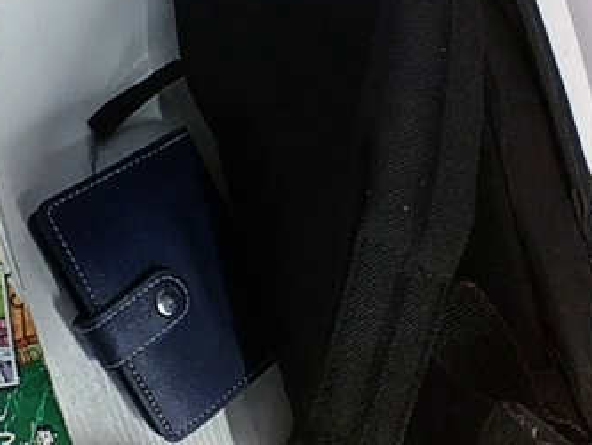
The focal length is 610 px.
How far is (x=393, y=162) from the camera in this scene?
14.3 cm

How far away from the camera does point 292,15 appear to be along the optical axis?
0.21 metres

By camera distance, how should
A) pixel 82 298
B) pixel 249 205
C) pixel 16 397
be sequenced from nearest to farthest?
pixel 16 397, pixel 82 298, pixel 249 205

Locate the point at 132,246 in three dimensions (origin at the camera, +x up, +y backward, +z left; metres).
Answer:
(-0.009, -0.212, 0.058)

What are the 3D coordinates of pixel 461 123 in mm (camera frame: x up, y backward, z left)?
(26, -159, -45)

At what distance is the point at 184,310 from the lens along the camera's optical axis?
8.73 inches

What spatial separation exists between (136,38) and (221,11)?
0.04 meters

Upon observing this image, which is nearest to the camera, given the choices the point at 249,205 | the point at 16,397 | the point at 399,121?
the point at 399,121

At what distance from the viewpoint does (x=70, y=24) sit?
8.48 inches

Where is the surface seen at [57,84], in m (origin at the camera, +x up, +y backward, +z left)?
(0.051, -0.212, 0.090)

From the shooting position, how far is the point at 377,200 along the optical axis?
0.14m

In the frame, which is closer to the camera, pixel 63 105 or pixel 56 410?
pixel 56 410

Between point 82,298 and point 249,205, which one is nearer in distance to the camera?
point 82,298

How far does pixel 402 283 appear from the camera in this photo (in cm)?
14.0

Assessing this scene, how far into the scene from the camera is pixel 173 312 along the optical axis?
0.22 meters

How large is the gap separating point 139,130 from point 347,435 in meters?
0.15

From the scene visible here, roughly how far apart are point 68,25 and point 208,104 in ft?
0.21

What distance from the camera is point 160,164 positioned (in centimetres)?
22.3

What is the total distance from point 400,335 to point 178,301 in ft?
0.35

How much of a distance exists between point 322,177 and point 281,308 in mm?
57

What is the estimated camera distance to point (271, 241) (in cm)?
23.0

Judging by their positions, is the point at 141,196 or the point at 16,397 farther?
the point at 141,196

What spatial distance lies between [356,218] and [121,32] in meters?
0.15
